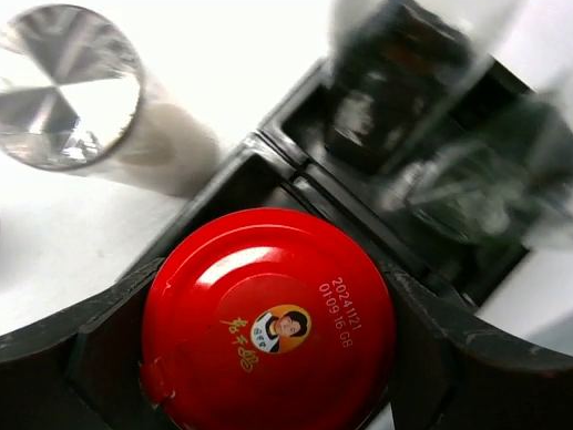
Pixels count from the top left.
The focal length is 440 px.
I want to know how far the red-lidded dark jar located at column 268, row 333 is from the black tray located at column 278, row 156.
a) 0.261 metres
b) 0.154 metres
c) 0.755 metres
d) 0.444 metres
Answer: b) 0.154 metres
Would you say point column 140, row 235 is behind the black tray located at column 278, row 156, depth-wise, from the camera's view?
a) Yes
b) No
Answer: a) Yes
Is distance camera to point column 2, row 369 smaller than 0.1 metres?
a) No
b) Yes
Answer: b) Yes
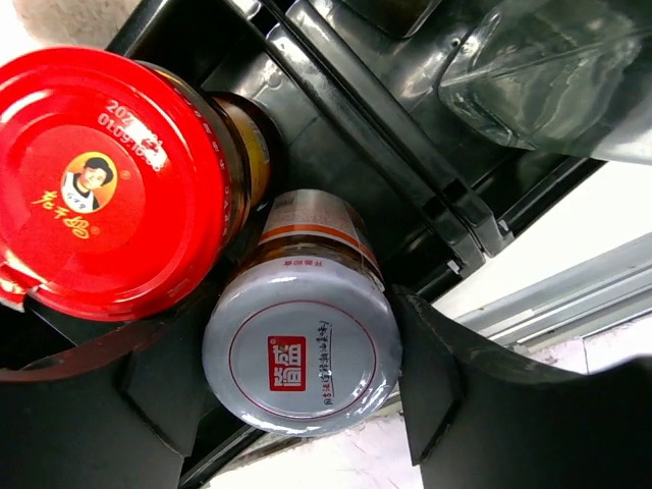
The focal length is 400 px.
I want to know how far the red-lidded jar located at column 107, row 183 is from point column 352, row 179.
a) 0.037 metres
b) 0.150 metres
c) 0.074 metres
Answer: b) 0.150 metres
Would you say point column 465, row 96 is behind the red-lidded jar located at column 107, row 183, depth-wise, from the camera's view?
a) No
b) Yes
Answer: b) Yes
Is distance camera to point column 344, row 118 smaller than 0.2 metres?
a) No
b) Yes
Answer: b) Yes
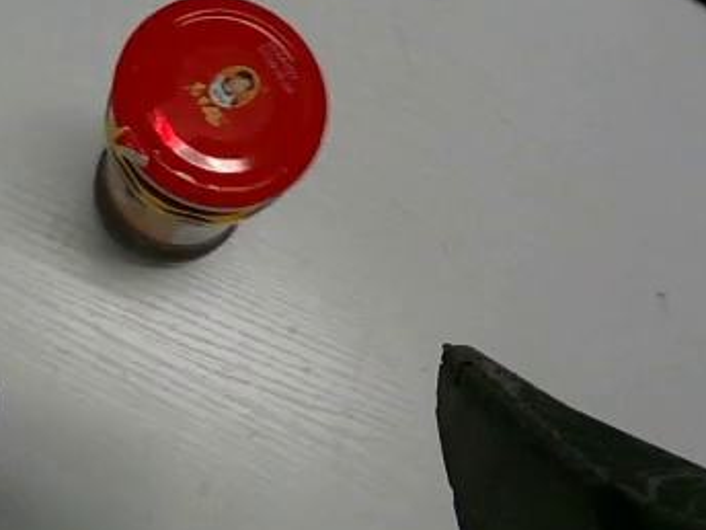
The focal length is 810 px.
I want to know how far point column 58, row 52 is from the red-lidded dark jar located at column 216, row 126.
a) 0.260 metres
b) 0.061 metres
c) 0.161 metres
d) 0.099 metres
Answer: c) 0.161 metres
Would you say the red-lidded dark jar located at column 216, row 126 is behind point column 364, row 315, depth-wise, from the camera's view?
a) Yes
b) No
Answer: b) No
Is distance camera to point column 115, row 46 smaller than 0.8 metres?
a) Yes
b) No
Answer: a) Yes
